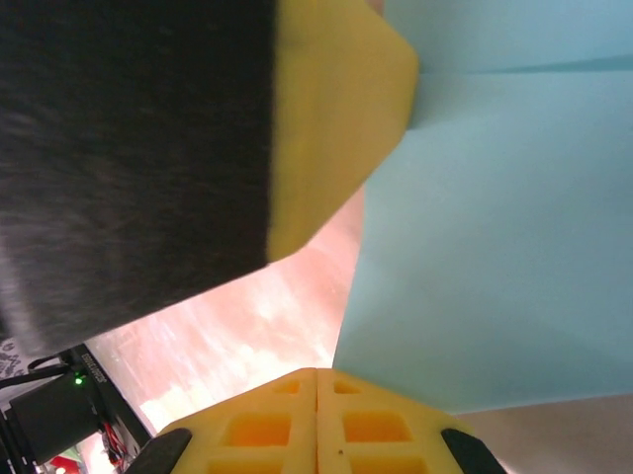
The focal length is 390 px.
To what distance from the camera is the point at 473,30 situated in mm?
63

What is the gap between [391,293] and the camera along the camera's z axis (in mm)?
91

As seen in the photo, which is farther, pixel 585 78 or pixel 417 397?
pixel 417 397

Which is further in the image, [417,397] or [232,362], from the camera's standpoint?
[232,362]

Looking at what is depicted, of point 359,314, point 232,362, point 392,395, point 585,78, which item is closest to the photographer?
point 585,78

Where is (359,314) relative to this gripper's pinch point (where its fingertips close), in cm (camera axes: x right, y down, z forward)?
(1.0, -1.6, 0.7)

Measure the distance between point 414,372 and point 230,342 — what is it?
8.9 centimetres

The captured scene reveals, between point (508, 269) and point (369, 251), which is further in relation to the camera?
point (369, 251)

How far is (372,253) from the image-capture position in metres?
0.092

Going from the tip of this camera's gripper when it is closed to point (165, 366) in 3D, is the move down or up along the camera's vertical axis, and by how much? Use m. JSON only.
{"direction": "down", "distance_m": 0.039}

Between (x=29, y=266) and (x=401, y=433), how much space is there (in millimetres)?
63

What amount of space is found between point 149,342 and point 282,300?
15.3 centimetres

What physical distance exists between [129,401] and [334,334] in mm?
317

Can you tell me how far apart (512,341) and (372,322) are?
0.034 metres

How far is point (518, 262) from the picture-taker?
2.72 inches

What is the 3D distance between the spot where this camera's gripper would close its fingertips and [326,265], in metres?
0.031

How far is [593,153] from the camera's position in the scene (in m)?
0.057

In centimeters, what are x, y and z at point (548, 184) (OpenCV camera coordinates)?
(3.7, -0.9, 6.2)

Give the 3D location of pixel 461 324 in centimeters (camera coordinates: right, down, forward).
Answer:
(3.0, 1.7, 8.0)

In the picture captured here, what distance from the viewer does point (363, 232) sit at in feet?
0.302

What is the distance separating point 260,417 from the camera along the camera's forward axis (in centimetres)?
7.0

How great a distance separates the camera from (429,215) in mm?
79

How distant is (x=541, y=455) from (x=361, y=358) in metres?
0.044

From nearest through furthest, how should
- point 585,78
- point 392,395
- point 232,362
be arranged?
point 585,78 → point 392,395 → point 232,362

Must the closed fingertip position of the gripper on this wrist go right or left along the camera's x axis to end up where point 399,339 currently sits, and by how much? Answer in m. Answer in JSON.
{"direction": "right", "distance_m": 0.019}

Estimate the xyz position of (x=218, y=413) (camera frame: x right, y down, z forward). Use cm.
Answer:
(-1.8, 3.1, 6.9)

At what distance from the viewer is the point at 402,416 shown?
0.068 meters
